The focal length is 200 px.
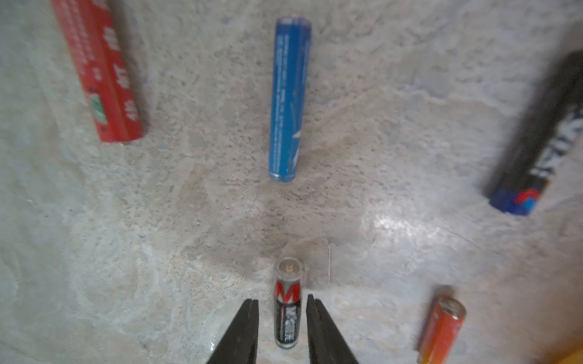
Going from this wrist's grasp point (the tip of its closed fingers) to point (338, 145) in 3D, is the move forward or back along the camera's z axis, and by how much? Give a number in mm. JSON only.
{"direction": "back", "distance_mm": 24}

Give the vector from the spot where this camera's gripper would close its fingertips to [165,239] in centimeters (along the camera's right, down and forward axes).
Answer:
(-6.0, -2.7, 0.7)

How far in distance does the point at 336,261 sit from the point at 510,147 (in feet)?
0.229

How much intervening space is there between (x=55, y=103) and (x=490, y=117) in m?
0.153

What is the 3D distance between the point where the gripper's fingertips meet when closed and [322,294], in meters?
0.019

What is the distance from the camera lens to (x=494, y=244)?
0.078 metres

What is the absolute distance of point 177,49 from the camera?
0.215ft

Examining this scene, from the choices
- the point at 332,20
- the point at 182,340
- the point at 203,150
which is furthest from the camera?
the point at 182,340

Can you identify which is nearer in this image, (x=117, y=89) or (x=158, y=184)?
(x=117, y=89)

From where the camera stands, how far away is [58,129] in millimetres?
84

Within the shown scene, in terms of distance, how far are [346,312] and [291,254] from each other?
4.3 centimetres

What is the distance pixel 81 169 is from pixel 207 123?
0.067m

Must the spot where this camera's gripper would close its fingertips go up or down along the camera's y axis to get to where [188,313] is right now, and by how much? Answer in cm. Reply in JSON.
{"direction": "down", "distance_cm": 2.1}

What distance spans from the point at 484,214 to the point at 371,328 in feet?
0.239

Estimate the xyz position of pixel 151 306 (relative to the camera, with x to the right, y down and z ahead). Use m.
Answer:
(-0.083, 0.069, 0.127)

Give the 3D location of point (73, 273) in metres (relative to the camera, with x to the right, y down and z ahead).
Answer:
(-0.130, 0.049, 0.125)

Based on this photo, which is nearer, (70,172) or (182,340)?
(70,172)

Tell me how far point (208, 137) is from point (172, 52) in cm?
2.7

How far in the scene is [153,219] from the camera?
97 millimetres

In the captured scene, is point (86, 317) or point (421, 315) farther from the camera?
point (86, 317)

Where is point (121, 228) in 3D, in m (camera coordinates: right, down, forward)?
(-0.083, 0.019, 0.104)

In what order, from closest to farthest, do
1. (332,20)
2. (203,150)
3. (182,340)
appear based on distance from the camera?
1. (332,20)
2. (203,150)
3. (182,340)

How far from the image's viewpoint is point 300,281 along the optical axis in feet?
0.294

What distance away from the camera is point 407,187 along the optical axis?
0.242 feet

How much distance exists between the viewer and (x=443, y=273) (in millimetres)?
86

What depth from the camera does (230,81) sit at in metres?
0.067

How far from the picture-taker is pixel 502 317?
91 mm
